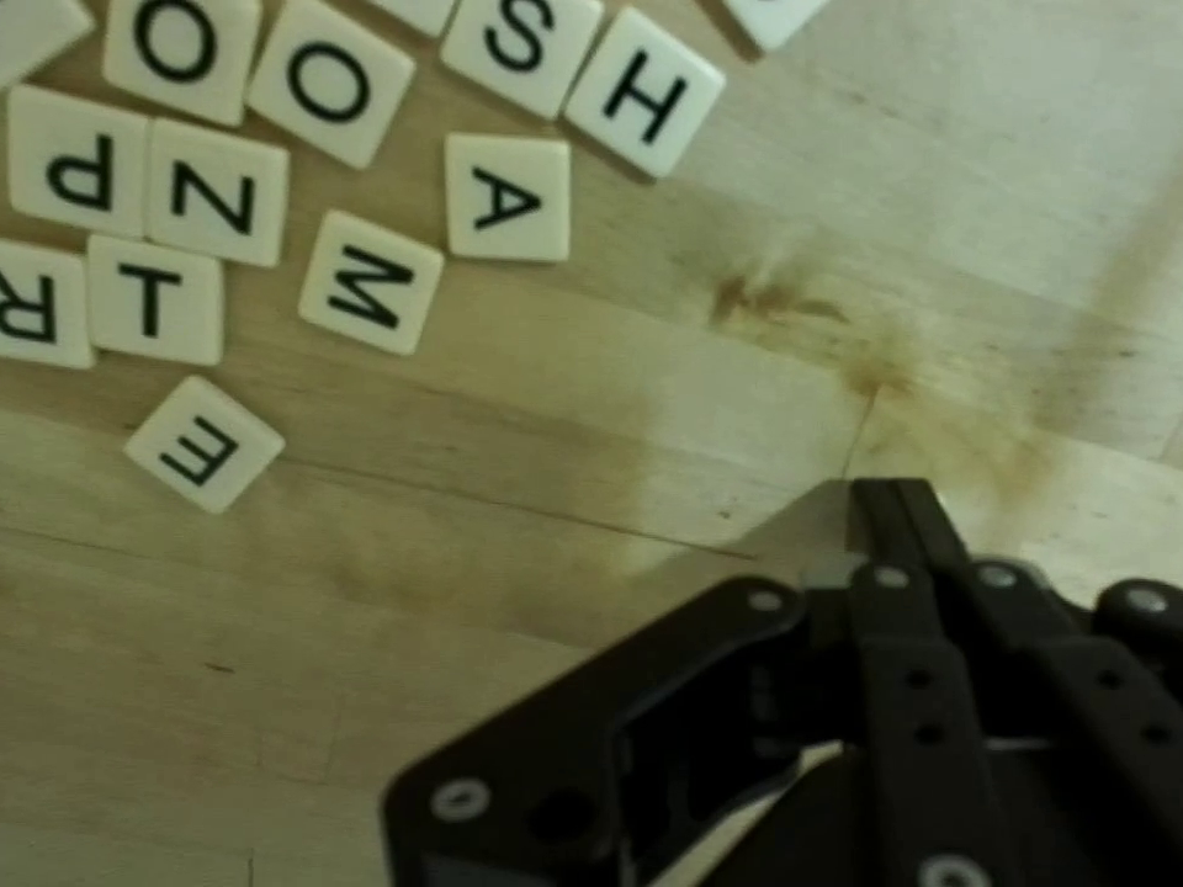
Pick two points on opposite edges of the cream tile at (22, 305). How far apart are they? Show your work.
True size: about 1.9 cm
Edge pixels: (14, 359), (32, 247)
Size in the image = sqrt((32 - 14)^2 + (359 - 247)^2) = 113 px
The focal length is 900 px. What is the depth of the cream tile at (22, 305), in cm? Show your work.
Distance = focal length * true size / size in the image = 900 * 1.9 / 113 = 15.1 cm
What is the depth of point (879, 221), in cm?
15.4
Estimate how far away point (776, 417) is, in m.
0.167
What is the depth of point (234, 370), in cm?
15.3
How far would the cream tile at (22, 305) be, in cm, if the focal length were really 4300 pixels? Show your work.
Distance = focal length * true size / size in the image = 4300 * 1.9 / 113 = 72.3 cm
